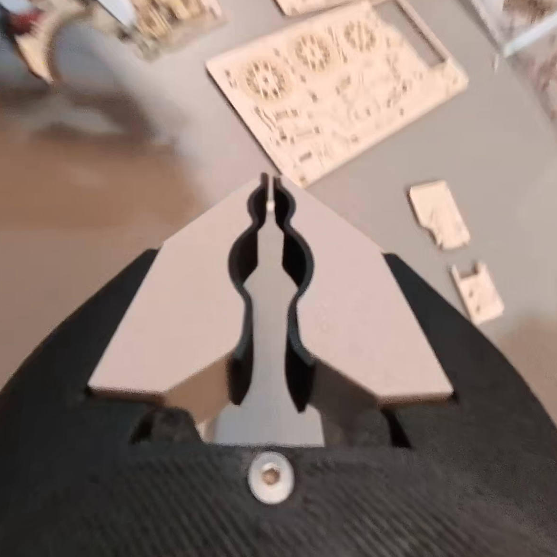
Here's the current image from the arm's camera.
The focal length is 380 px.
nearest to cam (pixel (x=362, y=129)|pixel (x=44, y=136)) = pixel (x=44, y=136)
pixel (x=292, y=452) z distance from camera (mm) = 58
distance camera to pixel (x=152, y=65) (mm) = 194
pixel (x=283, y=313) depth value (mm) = 193
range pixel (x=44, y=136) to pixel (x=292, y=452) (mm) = 188
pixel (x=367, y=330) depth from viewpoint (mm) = 78
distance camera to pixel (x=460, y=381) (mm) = 71
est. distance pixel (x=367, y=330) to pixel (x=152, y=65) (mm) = 194
